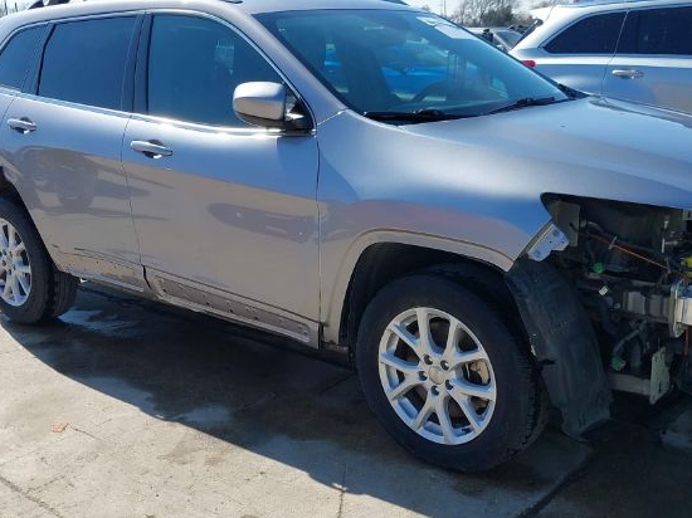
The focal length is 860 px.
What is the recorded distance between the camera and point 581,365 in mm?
3170

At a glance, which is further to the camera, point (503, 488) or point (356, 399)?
point (356, 399)

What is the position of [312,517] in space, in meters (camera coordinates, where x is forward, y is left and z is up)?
(3.26, 0.13, -0.99)

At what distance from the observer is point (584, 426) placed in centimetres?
316

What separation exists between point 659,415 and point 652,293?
0.63m

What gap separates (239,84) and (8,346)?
244 cm

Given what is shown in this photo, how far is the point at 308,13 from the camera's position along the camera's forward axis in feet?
13.7

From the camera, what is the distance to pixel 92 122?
4.53m

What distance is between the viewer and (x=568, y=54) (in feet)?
26.4

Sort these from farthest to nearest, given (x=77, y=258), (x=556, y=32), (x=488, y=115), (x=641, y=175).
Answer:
1. (x=556, y=32)
2. (x=77, y=258)
3. (x=488, y=115)
4. (x=641, y=175)

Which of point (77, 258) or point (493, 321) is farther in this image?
point (77, 258)

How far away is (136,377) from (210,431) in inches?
33.2

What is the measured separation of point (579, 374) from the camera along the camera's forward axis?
315 cm

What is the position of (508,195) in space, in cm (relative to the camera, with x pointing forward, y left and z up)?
(309, -59, 23)

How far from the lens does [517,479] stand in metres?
3.45

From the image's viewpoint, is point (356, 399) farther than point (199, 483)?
Yes

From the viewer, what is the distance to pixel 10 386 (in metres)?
4.57

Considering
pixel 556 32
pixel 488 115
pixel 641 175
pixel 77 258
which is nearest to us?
pixel 641 175

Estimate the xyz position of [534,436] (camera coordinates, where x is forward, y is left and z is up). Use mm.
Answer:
(3275, -729, -690)

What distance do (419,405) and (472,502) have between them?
49cm

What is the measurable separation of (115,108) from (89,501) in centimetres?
204

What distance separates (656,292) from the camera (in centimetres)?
307

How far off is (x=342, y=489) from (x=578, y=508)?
3.05 ft
